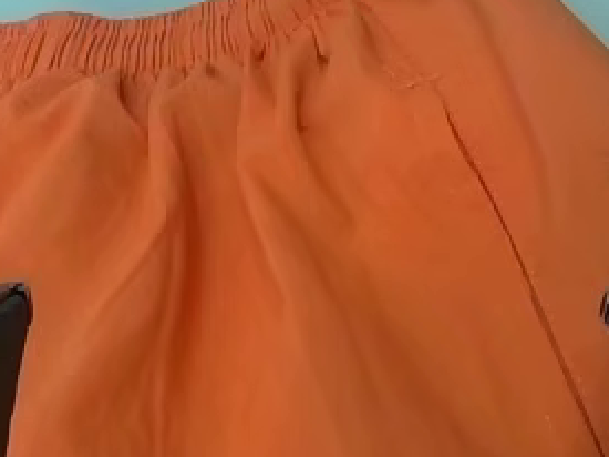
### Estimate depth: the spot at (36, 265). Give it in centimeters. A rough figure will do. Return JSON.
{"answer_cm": 24}

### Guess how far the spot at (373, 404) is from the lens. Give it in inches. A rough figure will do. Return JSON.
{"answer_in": 8}

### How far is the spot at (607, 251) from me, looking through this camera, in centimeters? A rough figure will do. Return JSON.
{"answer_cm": 19}

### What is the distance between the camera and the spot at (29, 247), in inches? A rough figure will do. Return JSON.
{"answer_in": 10}

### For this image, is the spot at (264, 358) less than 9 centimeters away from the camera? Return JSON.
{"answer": false}

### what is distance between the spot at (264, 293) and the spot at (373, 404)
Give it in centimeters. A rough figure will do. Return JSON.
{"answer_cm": 4}

